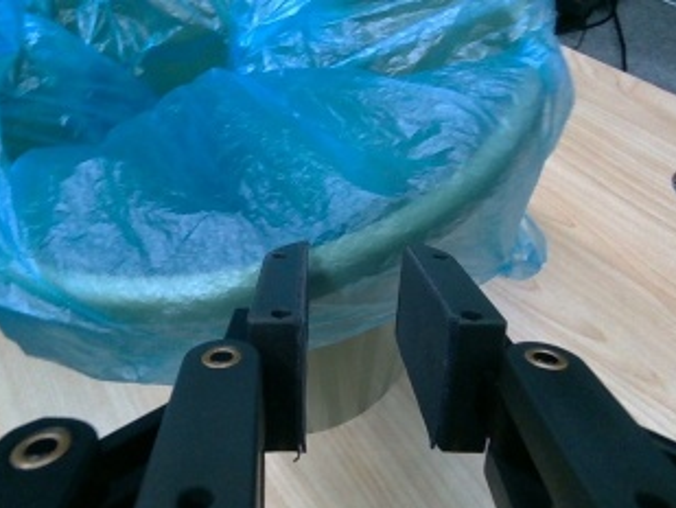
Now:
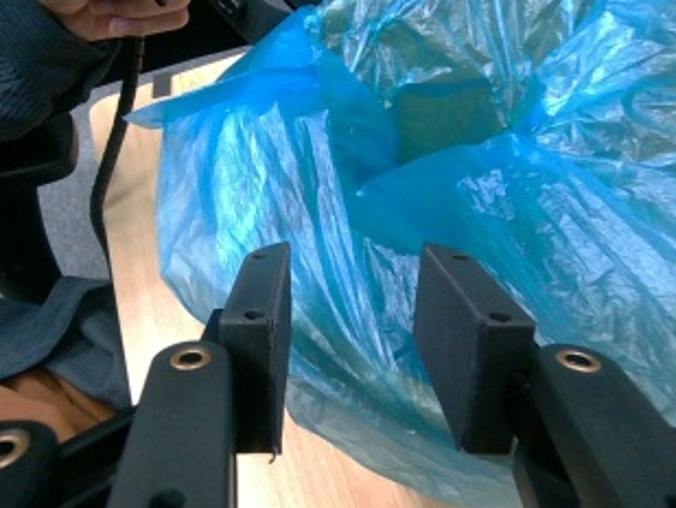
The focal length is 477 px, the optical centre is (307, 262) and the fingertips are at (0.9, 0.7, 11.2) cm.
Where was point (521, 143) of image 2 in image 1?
[218, 75]
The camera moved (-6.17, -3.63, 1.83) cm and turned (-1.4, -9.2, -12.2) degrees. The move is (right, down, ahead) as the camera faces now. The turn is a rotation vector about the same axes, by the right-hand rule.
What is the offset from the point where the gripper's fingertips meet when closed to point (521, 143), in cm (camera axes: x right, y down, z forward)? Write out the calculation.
Match in image 1: (218, 75)
Lens distortion: small
With the camera's turn undone = (218, 75) rotated by (1.4, 9.2, 12.2) degrees = (337, 57)
Shift in x = 337 − 521 = -184 px
Pixels from centre = 337 − 307 = 30 px
Depth = (focal length × move right − pixels from centre × move ahead) / shift = (477 × (-6.17) − 30 × 1.83) / (-184) = (-2943.09 − 54.9) / (-184) = -2997.99 / (-184) = 16.3 cm
Right of the camera = (x − centre x) × depth / focal length = (521 − 307) × 16.3 / 477 = 7.3 cm
Down from the camera = (y − centre y) × depth / focal length = (143 − 262) × 16.3 / 477 = -4.1 cm
Offset = (right, down, depth) − fingertips = (7.3, -4.1, 16.3) − (0.9, 0.7, 11.2) = (6.4, -4.8, 5.1) cm
Between the fingers? no
